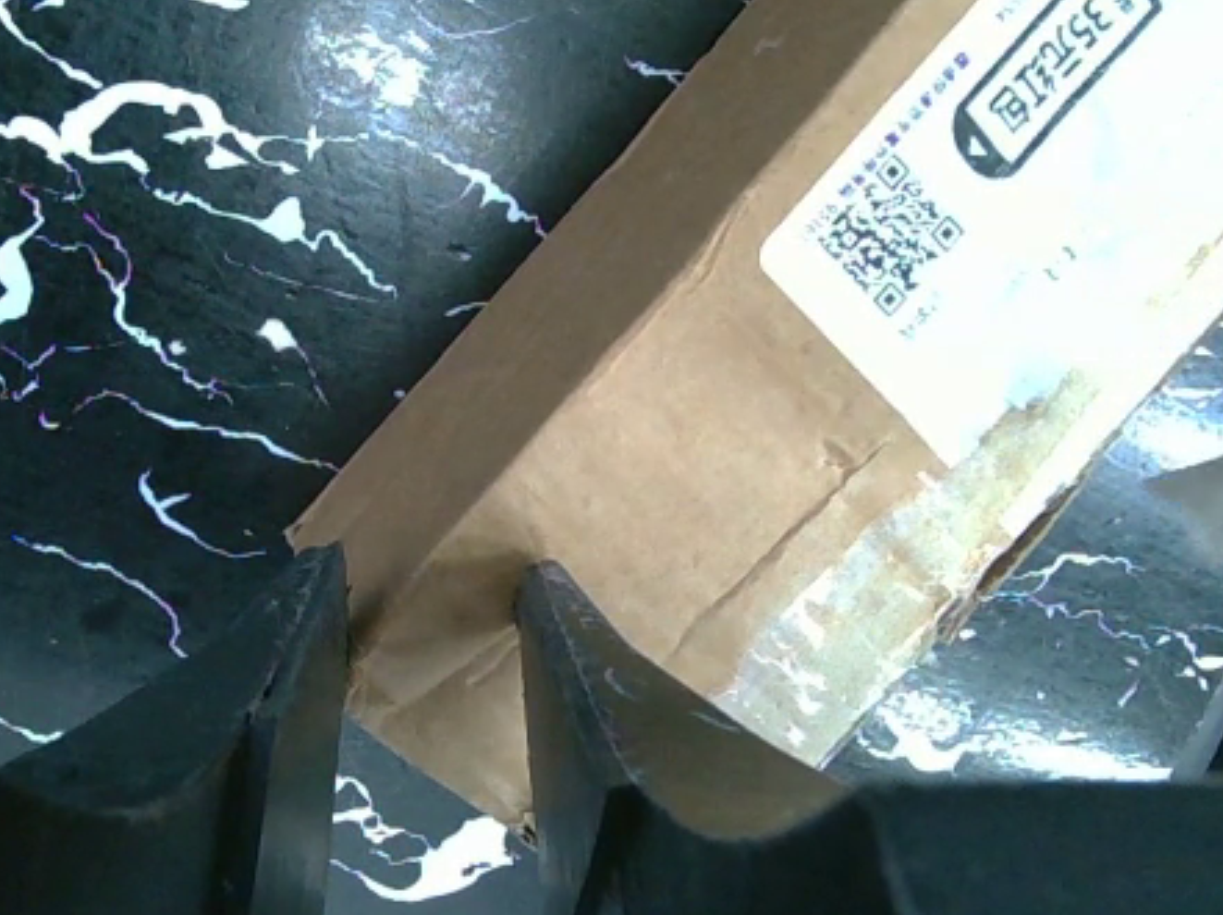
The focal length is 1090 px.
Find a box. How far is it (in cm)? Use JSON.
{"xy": [816, 359], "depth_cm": 14.8}
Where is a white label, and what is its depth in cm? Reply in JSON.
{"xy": [1044, 184], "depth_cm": 14.8}
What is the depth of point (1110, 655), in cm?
26.8
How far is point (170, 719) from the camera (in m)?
0.087
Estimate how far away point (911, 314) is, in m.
0.149
